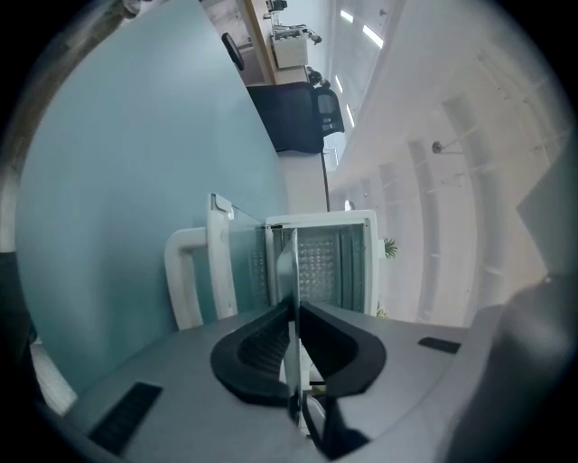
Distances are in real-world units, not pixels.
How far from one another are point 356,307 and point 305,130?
87.2 centimetres

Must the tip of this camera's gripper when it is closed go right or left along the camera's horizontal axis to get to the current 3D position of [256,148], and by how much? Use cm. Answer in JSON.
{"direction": "left", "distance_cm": 9.6}

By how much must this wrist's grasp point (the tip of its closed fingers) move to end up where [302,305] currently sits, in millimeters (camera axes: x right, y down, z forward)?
(1, 0, -13)

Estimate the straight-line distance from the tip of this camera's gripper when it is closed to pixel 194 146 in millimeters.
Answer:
184

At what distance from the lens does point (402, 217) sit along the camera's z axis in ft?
10.00

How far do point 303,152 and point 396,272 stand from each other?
13.984ft

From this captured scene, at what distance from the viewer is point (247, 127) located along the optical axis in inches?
9.89

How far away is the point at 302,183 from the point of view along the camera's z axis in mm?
757

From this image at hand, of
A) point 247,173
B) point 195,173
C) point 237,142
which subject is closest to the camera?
point 195,173

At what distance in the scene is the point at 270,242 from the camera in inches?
12.01

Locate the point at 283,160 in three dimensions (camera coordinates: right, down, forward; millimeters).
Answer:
(-47, -447, 760)

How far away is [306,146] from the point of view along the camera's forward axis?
0.69 metres

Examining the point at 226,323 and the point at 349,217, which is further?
the point at 349,217

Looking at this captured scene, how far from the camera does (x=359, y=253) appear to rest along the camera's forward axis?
0.31 metres

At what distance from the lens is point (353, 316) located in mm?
74

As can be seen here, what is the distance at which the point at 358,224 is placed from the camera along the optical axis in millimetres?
303

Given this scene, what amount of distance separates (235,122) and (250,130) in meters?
0.09

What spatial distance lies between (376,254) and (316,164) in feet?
2.16

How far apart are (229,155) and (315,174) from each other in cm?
64.8

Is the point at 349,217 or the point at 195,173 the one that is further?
the point at 349,217

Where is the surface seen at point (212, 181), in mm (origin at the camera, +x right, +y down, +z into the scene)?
(-95, -65, 147)

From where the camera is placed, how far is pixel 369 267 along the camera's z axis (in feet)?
0.89

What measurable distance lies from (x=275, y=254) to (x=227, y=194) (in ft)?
0.59

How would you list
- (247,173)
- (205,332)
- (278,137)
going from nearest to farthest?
(205,332) < (247,173) < (278,137)

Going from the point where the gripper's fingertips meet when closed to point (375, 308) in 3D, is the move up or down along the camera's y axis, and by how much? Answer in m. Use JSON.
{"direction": "down", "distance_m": 0.119}

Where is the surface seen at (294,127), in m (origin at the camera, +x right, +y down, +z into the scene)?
(0.023, -0.616, 0.662)

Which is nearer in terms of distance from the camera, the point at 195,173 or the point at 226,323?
the point at 226,323
